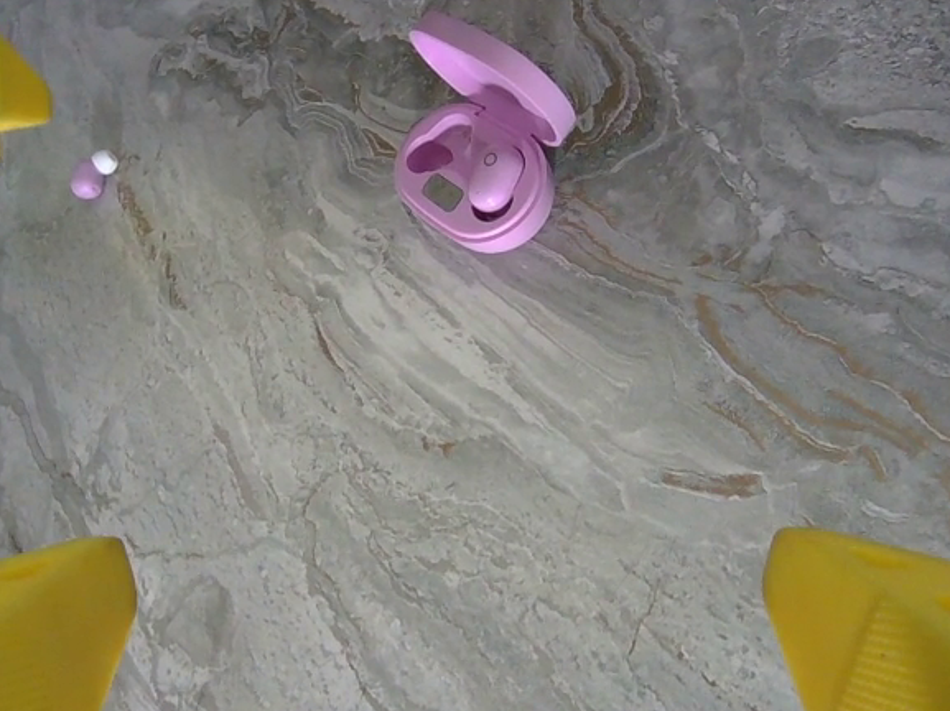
To line the gripper up with the pink charging case @ 483,165, it should move 1.1 cm right and 3.2 cm up.
Measured along the approach axis, the fingertips are short of the pink charging case @ 483,165 by 12.6 cm.
